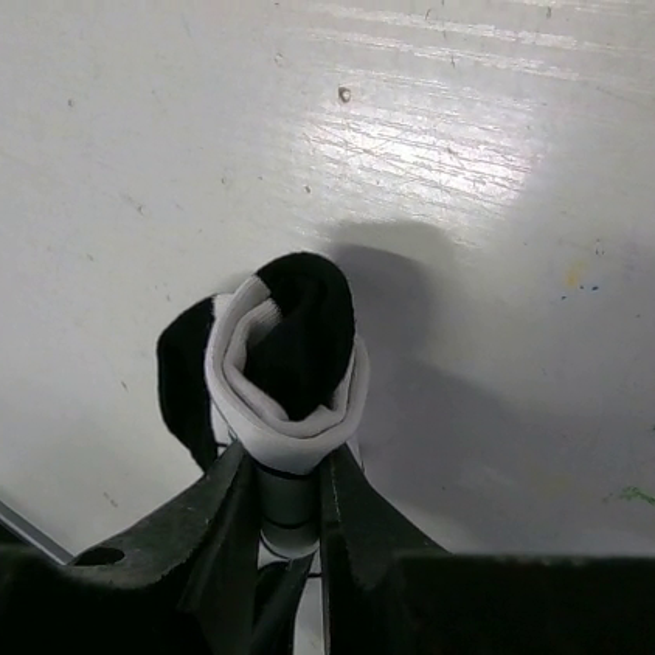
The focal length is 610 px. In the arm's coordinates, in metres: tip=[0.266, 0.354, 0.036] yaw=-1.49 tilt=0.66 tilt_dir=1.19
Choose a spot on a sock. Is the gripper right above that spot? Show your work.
Sock: pixel (264, 365)
Spot straight below the gripper: (343, 398)
Offset right in the image ≈ 0.001 m
Offset up in the image ≈ 0.029 m
Image right, in the arm's axes = (cos(yaw), sin(yaw)) = (cos(-1.49), sin(-1.49)) = (0.081, -0.997)
Image up, in the arm's axes = (-sin(yaw), cos(yaw)) = (0.997, 0.081)
Move = offset right × image right + offset up × image up = 0.001 × (0.081, -0.997) + 0.029 × (0.997, 0.081) = (0.029, 0.001) m
Goal = tip + move = (0.266, 0.354) + (0.029, 0.001) = (0.295, 0.355) m
Length of the move = √(0.029² + 0.001²) = 0.029 m
Lined up (within 0.02 m)? 0.029 ≥ 0.02, so no
